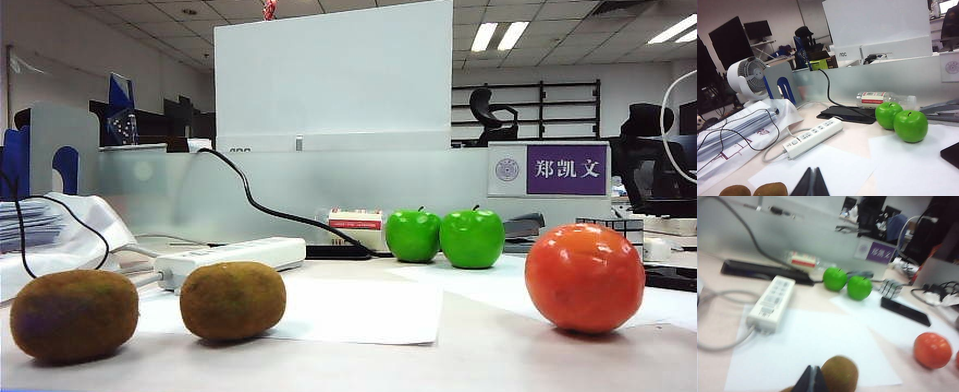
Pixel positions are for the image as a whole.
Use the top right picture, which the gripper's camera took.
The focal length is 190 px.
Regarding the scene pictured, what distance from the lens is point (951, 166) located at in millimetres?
372

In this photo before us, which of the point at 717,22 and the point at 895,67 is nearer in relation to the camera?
the point at 895,67

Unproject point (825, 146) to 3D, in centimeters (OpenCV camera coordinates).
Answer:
(-1.5, 14.9, 56.5)

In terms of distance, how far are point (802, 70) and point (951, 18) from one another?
2439 millimetres

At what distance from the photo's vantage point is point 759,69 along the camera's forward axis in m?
1.059

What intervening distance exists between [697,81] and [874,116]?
1157 millimetres

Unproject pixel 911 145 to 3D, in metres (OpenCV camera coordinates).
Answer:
(0.200, 0.119, 0.462)

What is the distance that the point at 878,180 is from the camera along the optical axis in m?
0.390

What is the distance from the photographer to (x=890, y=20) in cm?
72.1

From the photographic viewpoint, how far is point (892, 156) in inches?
17.53

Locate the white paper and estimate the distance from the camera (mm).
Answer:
(816, 165), 494 mm

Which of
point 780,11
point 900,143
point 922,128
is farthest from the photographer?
point 780,11

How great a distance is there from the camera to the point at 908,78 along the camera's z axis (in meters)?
0.621

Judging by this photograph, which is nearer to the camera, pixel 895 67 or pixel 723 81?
pixel 895 67

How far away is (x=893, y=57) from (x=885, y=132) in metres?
0.360

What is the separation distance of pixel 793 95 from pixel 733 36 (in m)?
0.864

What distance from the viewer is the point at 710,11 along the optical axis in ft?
11.567

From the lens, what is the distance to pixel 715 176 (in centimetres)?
57.2
